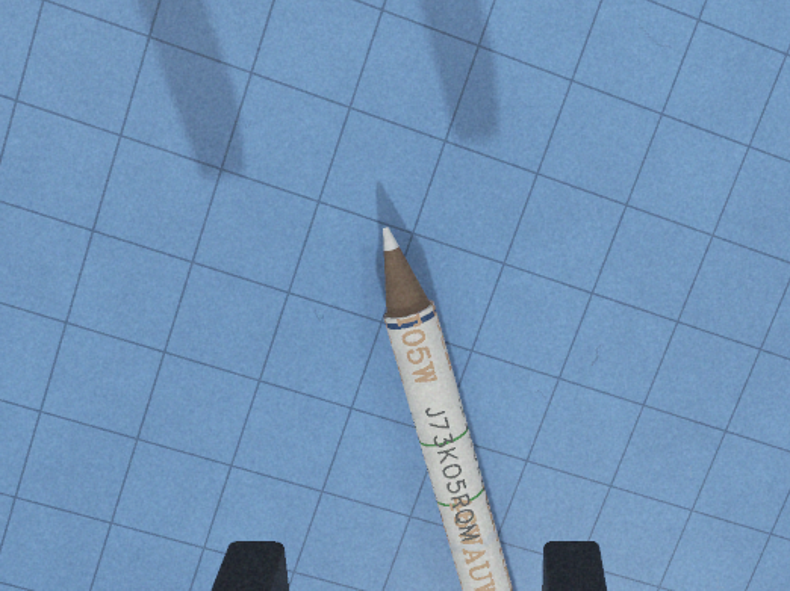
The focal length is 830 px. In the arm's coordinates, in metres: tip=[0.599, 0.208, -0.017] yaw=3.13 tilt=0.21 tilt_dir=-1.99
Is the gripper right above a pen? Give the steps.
Pen: pixel (441, 427)
Where the gripper would land: (414, 443)
Error right in the picture ≈ 0.004 m
Error up in the picture ≈ 0.007 m
Picture right, in the arm's axes = (cos(yaw), sin(yaw)) = (cos(3.13), sin(3.13)) = (-1.000, 0.012)
Picture up, in the arm's axes = (-sin(yaw), cos(yaw)) = (-0.012, -1.000)
Move = error right × picture right + error up × picture up = 0.004 × (-1.000, 0.012) + 0.007 × (-0.012, -1.000) = (-0.004, -0.007) m
New position = tip + move = (0.599, 0.208) + (-0.004, -0.007) = (0.595, 0.201) m
Length of the move = √((-0.004)² + (-0.007)²) = 0.008 m
Lined up (within 0.02 m)? 0.008 < 0.02, so yes
